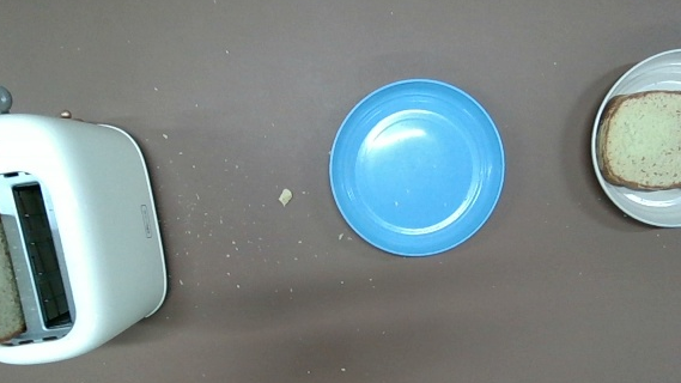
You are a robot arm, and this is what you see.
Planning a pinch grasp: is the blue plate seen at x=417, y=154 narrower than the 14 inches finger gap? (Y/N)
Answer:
Y
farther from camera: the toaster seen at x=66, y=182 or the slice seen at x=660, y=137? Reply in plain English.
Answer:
Between the toaster seen at x=66, y=182 and the slice seen at x=660, y=137, the more distant from the lens is the slice.
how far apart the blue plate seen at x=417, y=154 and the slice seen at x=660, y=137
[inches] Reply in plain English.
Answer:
The direct distance between the blue plate seen at x=417, y=154 and the slice seen at x=660, y=137 works out to 11 inches.
